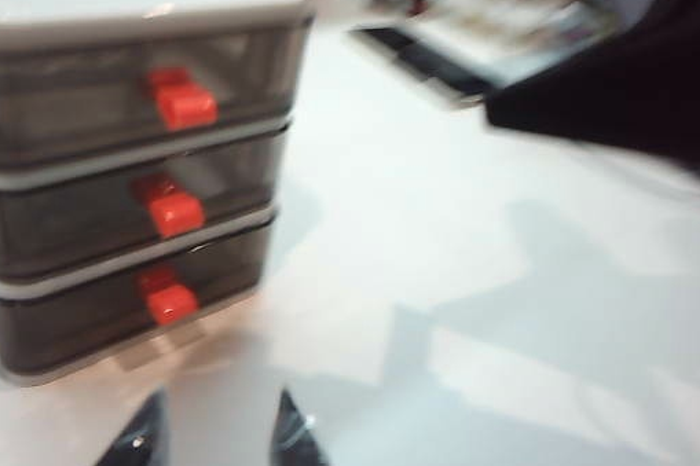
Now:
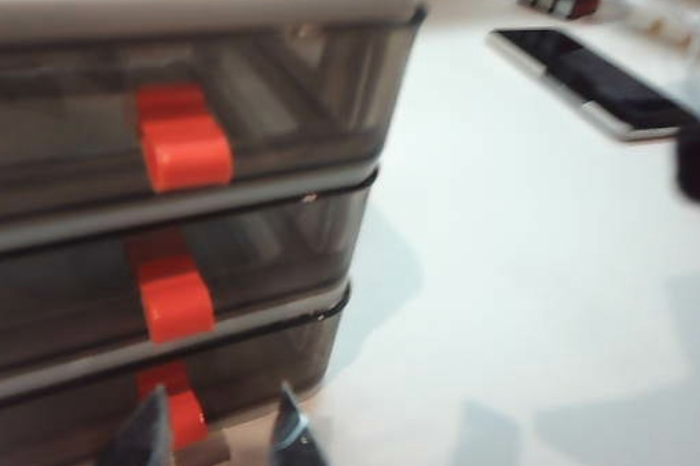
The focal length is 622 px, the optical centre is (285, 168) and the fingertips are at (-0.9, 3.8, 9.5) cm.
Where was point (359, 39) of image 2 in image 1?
[271, 37]
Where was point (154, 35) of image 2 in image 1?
[159, 37]
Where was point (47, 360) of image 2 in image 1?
[88, 261]
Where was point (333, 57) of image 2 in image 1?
[254, 49]
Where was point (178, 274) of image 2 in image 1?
[175, 193]
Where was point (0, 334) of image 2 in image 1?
[56, 243]
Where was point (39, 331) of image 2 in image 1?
[82, 240]
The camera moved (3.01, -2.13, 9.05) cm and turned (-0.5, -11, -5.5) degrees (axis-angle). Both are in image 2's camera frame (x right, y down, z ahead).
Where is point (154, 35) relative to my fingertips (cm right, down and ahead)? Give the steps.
Same point in image 1: (159, 37)
Lens distortion: small
Corrected for the turn = (159, 37) rotated by (0.5, 11, 5.5) degrees = (293, 28)
Parallax in x = 293 − 154 = 139 px
Pixels from centre = 293 − 285 = 8 px
Depth = (focal length × move right − pixels from centre × move ahead) / parallax = (622 × 3.01 − 8 × 9.05) / 139 = (1872.22 − 72.4) / 139 = 1799.82 / 139 = 12.9 cm
Right of the camera = (x − centre x) × depth / focal length = (154 − 285) × 12.9 / 622 = -2.7 cm
Down from the camera = (y − centre y) × depth / focal length = (35 − 168) × 12.9 / 622 = -2.8 cm
Offset = (right, down, depth) − fingertips = (-2.7, -2.8, 12.9) − (-0.9, 3.8, 9.5) = (-1.8, -6.6, 3.4) cm
Would closing now pinch that exact spot? no
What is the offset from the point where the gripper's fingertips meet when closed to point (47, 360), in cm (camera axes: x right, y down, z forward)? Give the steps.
Same point in image 1: (88, 261)
Lens distortion: small
Corrected for the turn = (88, 261) rotated by (0.5, 11, 5.5) degrees = (206, 239)
Parallax in x = 206 − 47 = 159 px
Pixels from centre = 206 − 285 = -79 px
Depth = (focal length × move right − pixels from centre × move ahead) / parallax = (622 × 3.01 − (-79) × 9.05) / 159 = (1872.22 − (-714.95)) / 159 = 2587.17 / 159 = 16.3 cm
Right of the camera = (x − centre x) × depth / focal length = (47 − 285) × 16.3 / 622 = -6.2 cm
Down from the camera = (y − centre y) × depth / focal length = (360 − 168) × 16.3 / 622 = 5.0 cm
Offset = (right, down, depth) − fingertips = (-6.2, 5.0, 16.3) − (-0.9, 3.8, 9.5) = (-5.3, 1.2, 6.8) cm
Would closing now pinch that exact spot? no
